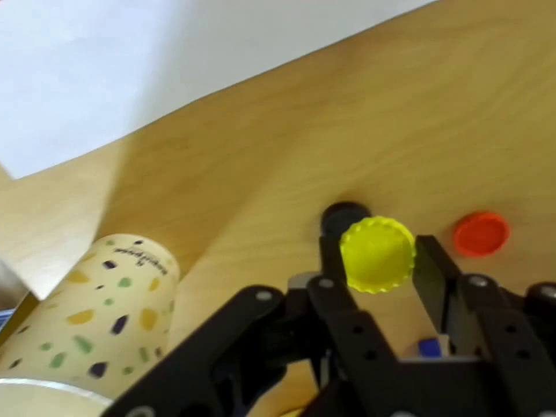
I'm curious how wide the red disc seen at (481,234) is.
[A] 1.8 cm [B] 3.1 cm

[B]

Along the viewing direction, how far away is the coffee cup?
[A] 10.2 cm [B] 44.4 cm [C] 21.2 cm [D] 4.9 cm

[C]

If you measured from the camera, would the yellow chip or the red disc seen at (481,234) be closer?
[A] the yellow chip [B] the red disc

[A]

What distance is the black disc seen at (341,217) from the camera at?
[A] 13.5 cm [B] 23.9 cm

[B]

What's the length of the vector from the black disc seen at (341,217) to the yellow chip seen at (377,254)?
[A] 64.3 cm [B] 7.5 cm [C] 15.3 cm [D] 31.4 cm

[B]

